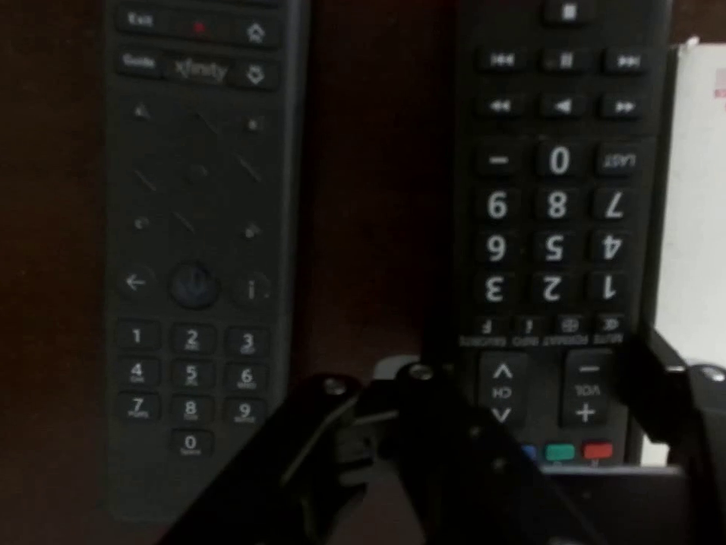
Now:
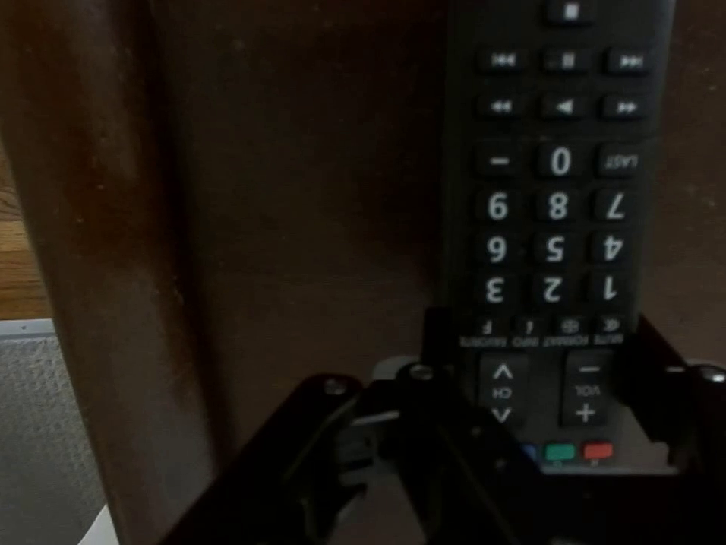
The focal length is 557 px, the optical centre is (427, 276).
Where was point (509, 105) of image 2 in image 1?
moved
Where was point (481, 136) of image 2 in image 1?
moved
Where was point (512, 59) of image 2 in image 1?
moved
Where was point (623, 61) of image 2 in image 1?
moved
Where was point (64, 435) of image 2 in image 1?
out of view
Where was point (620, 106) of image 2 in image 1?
moved
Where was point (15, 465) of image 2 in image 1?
out of view
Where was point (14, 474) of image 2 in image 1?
out of view
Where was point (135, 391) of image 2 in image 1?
out of view
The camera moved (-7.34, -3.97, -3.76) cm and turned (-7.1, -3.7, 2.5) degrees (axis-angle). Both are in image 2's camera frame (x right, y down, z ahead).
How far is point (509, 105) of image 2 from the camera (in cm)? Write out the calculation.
In image 1: it moved, so can't triangulate
Estimated depth ≈ 13.0 cm
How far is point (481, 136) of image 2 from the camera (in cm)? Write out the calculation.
In image 1: it moved, so can't triangulate
Estimated depth ≈ 13.4 cm
